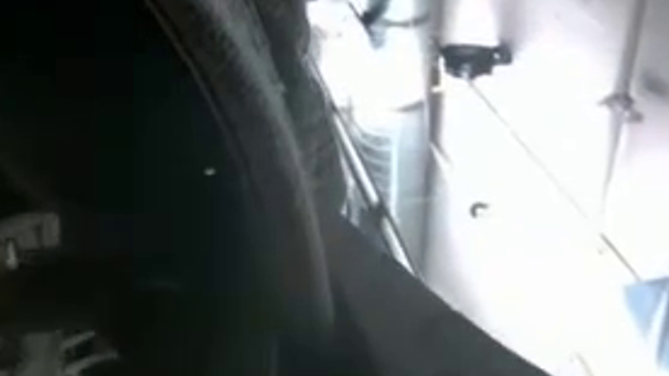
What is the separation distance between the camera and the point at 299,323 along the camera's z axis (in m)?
0.087

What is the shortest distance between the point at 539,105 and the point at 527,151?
27.3 centimetres

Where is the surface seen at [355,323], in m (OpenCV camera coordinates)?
(0.001, 0.012, 0.075)

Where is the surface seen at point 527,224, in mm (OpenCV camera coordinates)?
(977, 176, 4352)

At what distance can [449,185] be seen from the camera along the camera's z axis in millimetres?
5262

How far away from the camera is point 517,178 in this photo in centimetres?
441.7

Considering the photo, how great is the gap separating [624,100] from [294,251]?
3.614 m

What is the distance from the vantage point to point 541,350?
436.6 centimetres

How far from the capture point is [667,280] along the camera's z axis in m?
2.572

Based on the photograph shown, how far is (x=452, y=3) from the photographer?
5032 millimetres

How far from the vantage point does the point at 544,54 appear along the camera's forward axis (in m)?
4.078

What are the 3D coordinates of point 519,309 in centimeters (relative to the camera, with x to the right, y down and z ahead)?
(96.6, 63.8, 452.2)

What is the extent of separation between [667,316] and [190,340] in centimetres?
273.5

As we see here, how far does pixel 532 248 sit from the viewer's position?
435.1 cm

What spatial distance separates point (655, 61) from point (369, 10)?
244.5cm

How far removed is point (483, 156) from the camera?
187.20 inches
